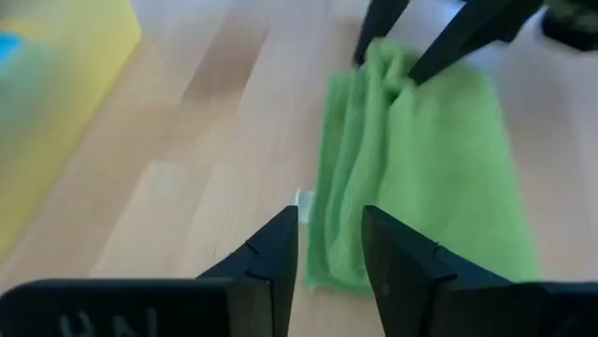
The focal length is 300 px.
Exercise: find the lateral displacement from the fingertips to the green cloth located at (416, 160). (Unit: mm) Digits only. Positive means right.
55
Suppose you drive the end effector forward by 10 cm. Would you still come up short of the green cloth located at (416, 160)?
No
